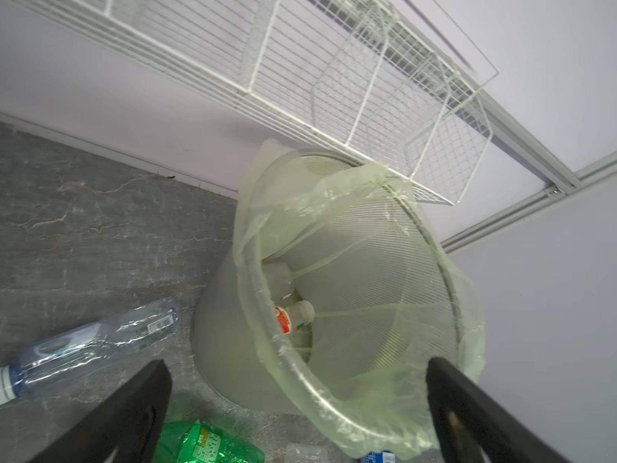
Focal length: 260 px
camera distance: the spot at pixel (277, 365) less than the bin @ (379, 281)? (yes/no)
yes
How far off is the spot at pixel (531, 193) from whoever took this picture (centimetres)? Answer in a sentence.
The camera is separated from the spot at pixel (531, 193) by 67.7 cm.
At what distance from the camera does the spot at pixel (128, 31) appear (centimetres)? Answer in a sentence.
From the viewpoint of this photo, the spot at pixel (128, 31) is 18.0 cm away.
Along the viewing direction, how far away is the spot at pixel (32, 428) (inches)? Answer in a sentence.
In camera coordinates, the spot at pixel (32, 428) has a depth of 10.4 in.
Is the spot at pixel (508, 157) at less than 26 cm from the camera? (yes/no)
no
